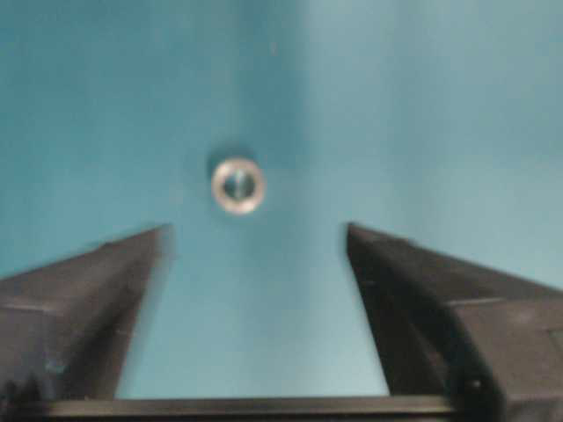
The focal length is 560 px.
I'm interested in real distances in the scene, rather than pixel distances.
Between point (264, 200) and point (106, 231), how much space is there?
0.074m

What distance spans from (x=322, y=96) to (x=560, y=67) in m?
0.110

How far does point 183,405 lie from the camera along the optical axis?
7.2 centimetres

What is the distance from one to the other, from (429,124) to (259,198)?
87 mm

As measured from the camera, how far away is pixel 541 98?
256 mm

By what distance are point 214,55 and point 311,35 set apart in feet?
0.150

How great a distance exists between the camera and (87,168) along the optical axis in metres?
0.257

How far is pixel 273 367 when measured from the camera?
260 mm

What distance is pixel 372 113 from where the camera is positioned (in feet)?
0.854

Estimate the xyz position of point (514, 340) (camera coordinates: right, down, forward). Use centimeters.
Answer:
(3.2, 1.8, 7.3)

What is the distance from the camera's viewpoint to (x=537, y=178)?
0.257 m

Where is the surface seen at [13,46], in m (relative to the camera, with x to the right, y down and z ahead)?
(-0.117, -0.073, 0.253)

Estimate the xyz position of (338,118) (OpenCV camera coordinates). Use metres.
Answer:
(0.031, -0.041, 0.260)

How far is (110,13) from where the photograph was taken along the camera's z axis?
0.834 ft

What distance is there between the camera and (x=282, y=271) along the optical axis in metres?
0.263

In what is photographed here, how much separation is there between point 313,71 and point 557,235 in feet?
0.444

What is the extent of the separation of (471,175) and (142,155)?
0.154 metres

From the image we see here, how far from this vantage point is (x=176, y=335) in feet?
0.852
